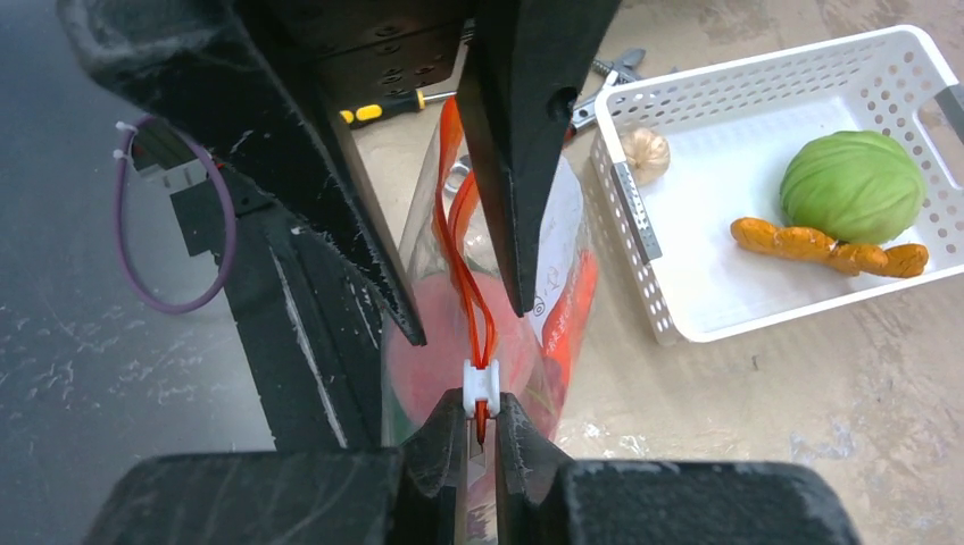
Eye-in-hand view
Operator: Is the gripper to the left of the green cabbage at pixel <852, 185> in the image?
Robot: yes
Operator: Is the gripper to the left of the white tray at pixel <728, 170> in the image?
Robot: yes
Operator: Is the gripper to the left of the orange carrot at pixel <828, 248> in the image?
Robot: yes
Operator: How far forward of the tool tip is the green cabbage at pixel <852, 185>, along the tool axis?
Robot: 23.4 cm
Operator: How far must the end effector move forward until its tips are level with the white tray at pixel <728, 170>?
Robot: 32.2 cm
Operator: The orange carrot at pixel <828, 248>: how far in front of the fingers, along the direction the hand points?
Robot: 21.2 cm
